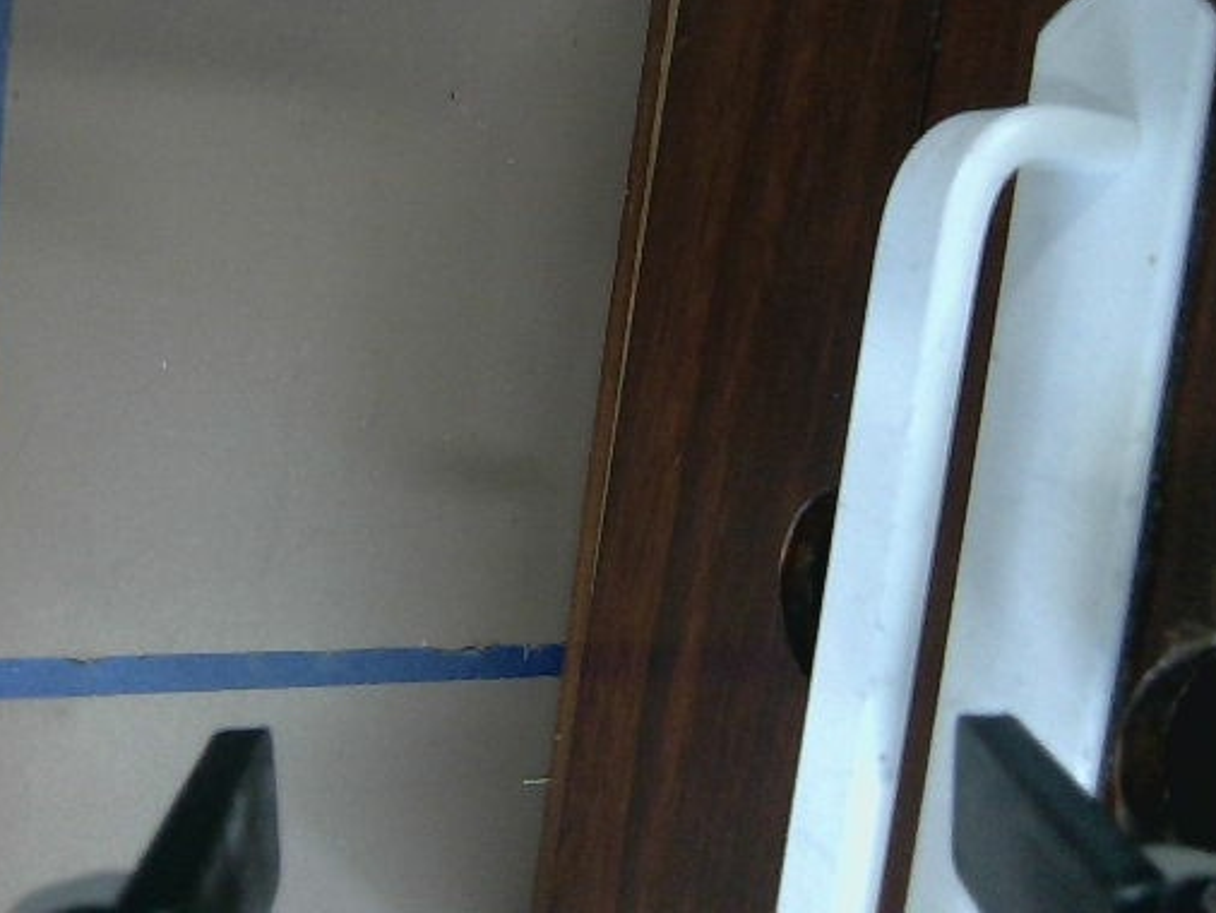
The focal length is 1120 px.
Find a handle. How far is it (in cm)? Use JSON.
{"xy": [1104, 145], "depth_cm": 15.1}
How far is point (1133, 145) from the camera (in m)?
0.15
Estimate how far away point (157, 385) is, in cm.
27.0
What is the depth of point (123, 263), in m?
0.26
